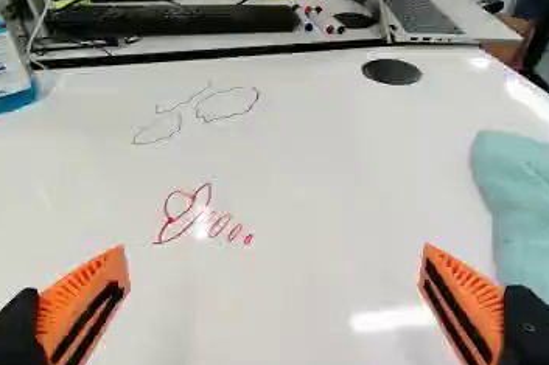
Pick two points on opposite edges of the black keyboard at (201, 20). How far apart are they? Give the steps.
True size ≈ 44.2 cm
Edge pixels: (47, 20), (299, 20)
Apparent size = 299 - 47 = 252 px
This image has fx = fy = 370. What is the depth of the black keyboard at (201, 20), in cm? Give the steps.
Depth = focal length · true size / apparent size = 370 · 44.2 / 252 = 64.9 cm
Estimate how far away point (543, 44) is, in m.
2.100
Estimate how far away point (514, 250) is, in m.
0.294
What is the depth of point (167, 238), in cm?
31.9
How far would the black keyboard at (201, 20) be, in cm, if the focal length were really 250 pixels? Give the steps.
Depth = focal length · true size / apparent size = 250 · 44.2 / 252 = 43.8 cm
